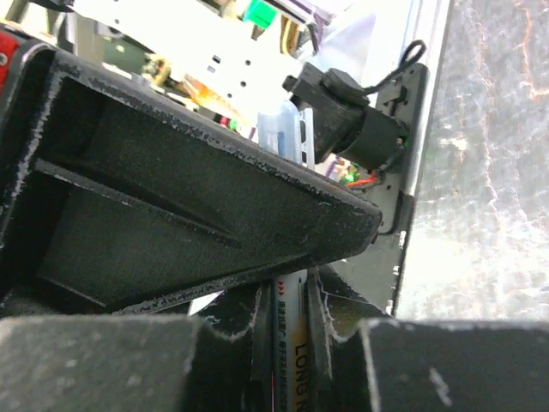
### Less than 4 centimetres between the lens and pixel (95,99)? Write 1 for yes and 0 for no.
0

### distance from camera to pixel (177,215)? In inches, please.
It's about 3.8 inches away.

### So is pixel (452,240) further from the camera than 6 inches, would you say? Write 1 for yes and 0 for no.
1

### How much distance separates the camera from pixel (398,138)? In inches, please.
The depth is 15.1 inches.

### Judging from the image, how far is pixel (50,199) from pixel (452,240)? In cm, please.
I'd say 30.3 centimetres.

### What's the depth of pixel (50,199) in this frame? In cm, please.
9.5 centimetres.

